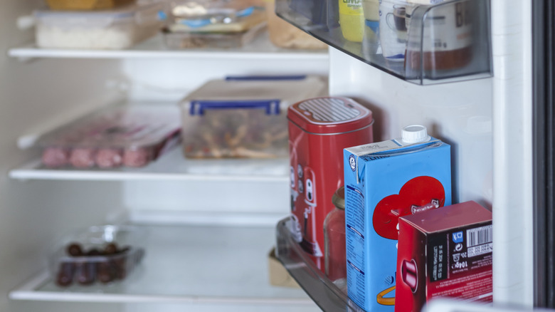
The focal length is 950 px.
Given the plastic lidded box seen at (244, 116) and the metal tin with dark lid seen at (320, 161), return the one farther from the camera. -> That would be the plastic lidded box.
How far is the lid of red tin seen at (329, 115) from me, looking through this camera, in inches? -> Close to 41.3in.
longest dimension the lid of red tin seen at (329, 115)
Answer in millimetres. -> 92mm or so.
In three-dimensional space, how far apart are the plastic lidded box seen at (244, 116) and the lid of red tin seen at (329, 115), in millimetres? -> Around 471mm, point to point.
